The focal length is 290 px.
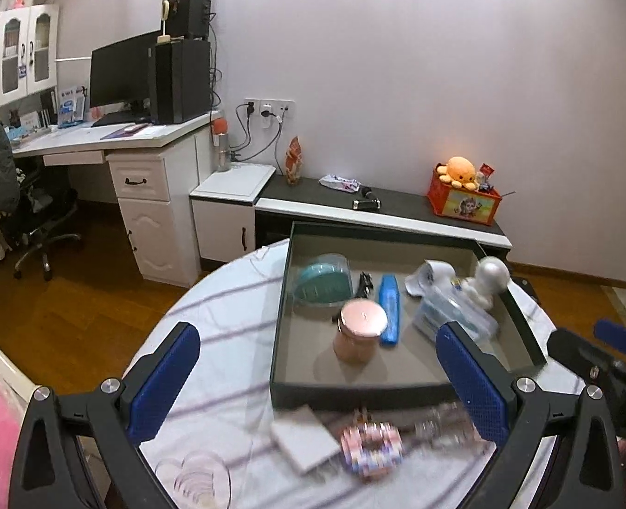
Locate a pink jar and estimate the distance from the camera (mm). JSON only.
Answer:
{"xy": [362, 331], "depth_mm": 247}

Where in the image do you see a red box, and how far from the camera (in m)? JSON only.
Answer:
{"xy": [461, 195], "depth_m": 1.152}

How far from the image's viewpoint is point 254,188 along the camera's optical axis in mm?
1199

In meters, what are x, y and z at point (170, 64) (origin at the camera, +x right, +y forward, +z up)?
(-0.569, 0.841, 0.744)

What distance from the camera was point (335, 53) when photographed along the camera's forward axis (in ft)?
3.44

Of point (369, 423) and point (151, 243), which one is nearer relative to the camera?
point (369, 423)

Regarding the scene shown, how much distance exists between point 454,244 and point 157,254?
1.20m

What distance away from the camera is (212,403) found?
223 millimetres

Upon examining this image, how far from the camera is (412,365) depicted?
0.906ft

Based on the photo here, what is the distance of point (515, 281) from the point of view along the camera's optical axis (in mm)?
1483

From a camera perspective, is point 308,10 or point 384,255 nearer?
point 384,255

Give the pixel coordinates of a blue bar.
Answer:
(390, 307)

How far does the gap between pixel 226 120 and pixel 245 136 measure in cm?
13.2

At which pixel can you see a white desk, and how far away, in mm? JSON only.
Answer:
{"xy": [103, 145], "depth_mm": 852}

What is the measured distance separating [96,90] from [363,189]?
5.199 ft

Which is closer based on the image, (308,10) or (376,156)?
(308,10)

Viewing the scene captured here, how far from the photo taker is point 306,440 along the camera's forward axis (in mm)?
193

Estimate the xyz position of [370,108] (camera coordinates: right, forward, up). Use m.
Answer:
(0.268, 1.186, 0.676)

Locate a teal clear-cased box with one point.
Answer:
(322, 279)

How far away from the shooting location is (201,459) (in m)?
0.18

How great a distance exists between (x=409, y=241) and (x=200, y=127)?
1120 mm

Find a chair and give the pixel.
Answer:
(47,224)

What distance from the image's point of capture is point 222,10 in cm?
93.8
